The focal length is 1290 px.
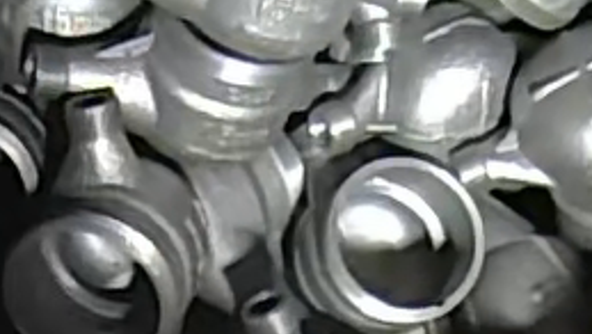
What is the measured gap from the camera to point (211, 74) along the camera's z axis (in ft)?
2.023

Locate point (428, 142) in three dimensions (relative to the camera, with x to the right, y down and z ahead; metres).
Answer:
(0.069, -0.012, 0.672)

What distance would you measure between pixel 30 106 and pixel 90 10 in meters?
0.059

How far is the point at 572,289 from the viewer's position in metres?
0.679

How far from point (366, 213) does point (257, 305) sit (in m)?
0.124

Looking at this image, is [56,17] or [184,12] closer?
[184,12]

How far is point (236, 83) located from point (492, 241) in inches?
7.01

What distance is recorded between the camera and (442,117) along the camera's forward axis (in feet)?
2.175

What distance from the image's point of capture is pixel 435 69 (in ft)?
2.150

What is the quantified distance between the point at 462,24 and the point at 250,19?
0.156 meters

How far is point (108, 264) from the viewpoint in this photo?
26.68 inches

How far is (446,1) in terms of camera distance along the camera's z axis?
2.224 feet

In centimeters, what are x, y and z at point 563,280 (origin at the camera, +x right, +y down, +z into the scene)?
(14.0, 5.9, 67.6)

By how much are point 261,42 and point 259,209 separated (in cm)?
13.6

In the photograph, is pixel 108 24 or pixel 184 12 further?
pixel 108 24

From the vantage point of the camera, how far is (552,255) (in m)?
0.702

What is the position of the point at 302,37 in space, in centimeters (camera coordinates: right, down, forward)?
(0.3, -5.9, 58.5)

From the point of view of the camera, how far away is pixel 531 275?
0.697m

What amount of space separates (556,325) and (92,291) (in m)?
0.244

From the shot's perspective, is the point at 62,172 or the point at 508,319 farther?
the point at 508,319

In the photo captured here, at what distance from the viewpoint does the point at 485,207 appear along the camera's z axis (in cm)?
69.5
